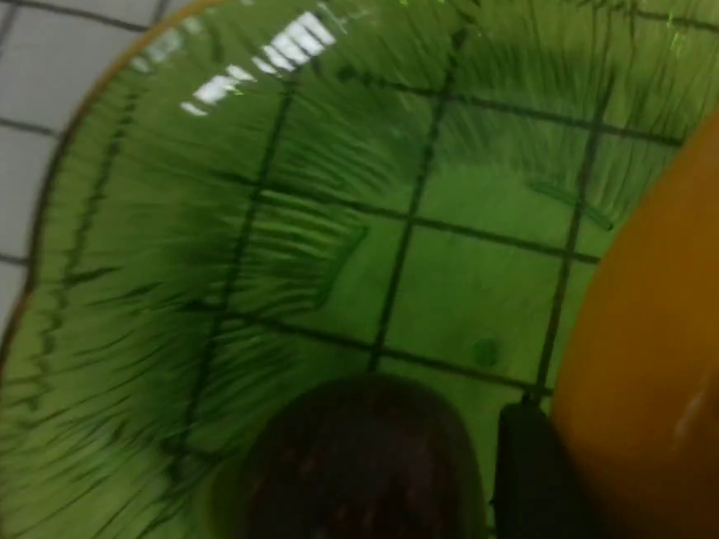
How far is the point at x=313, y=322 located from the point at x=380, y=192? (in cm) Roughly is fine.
5cm.
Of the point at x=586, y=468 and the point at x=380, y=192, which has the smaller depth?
The point at x=586, y=468.
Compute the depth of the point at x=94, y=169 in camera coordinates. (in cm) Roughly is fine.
21cm.
